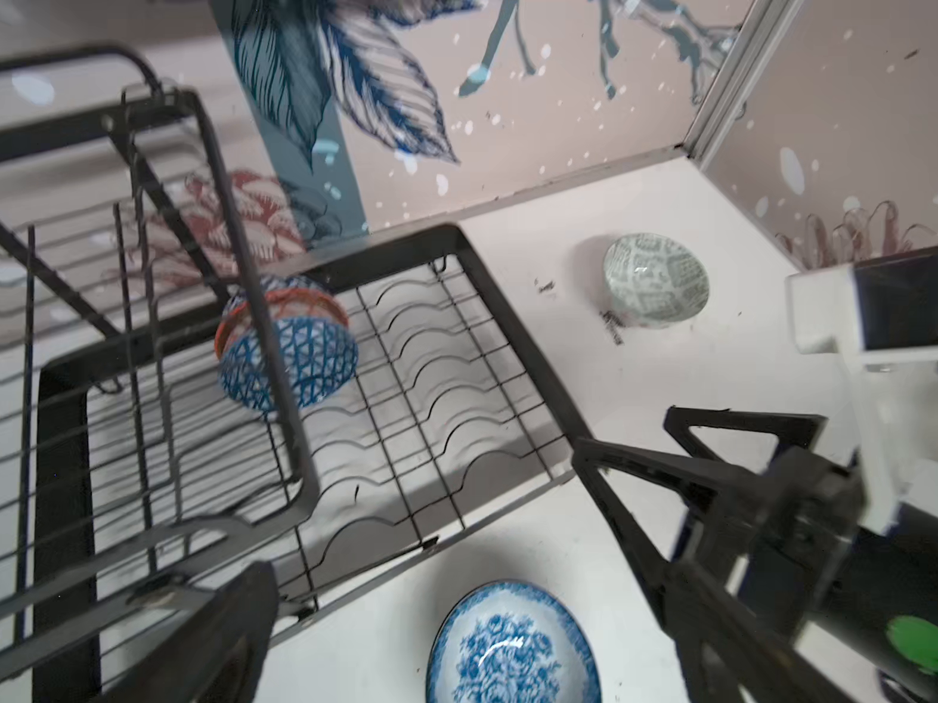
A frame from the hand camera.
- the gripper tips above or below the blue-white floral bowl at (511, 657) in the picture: Above
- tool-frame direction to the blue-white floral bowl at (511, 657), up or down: Down
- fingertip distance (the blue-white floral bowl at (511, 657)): 284 millimetres
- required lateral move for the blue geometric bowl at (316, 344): Left
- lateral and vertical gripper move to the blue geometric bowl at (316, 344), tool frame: 129 millimetres to the left, 68 millimetres down
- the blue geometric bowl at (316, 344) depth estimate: 355 millimetres
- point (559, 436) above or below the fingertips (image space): Above
